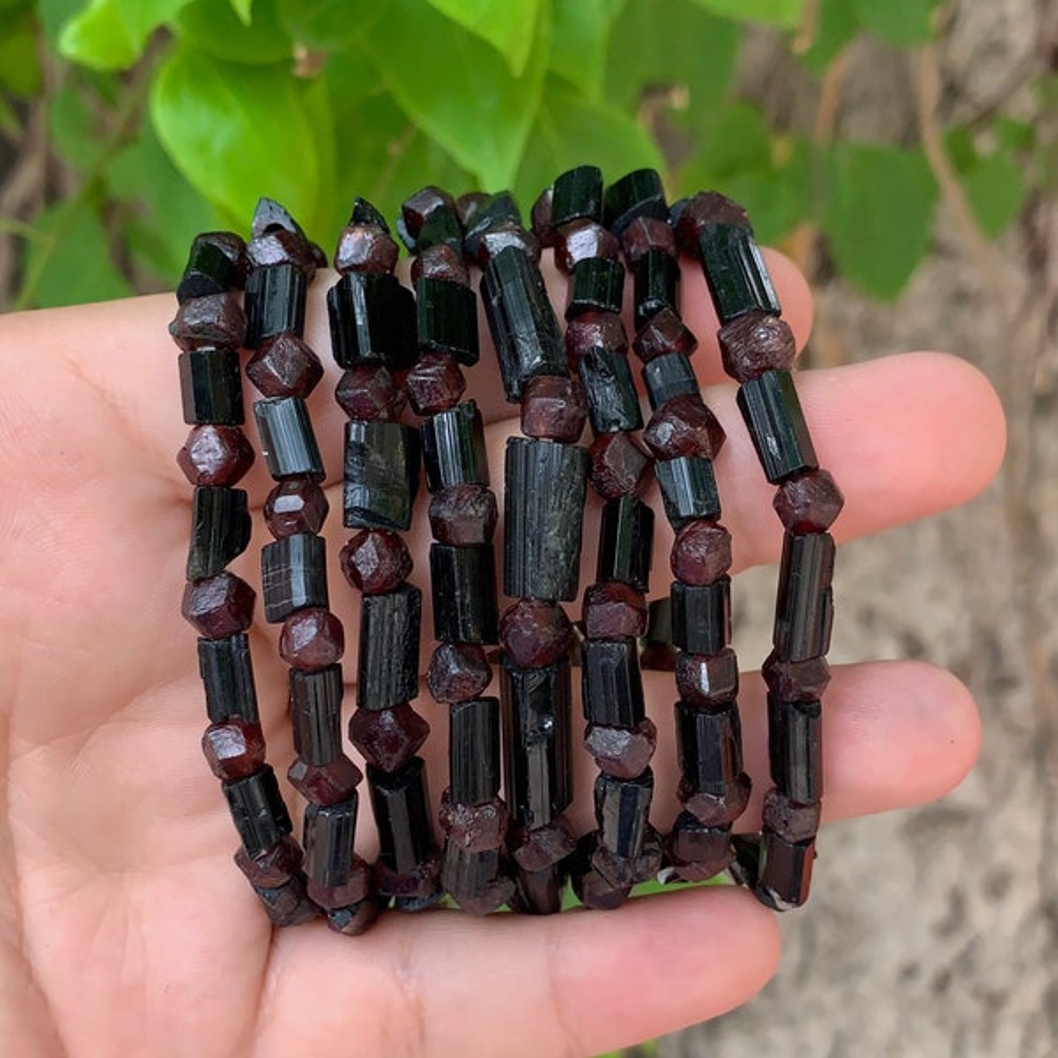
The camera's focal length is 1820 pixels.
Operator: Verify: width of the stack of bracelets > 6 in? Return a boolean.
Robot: False
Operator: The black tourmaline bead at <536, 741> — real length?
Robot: I'd put the black tourmaline bead at <536, 741> at 0.7 in.
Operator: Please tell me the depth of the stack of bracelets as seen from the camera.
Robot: I'd estimate 8.2 in.
